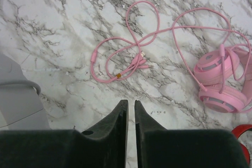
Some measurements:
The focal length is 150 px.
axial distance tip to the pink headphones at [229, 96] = 111 millimetres.
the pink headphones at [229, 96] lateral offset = Right by 207 millimetres.
